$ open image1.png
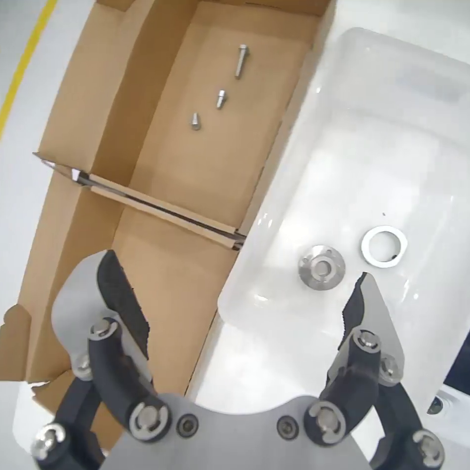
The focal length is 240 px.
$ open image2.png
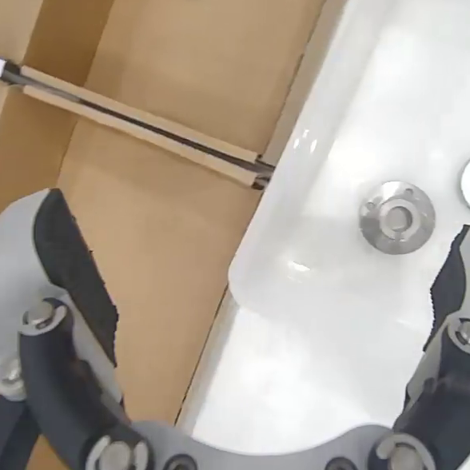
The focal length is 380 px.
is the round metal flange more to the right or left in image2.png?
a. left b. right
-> b
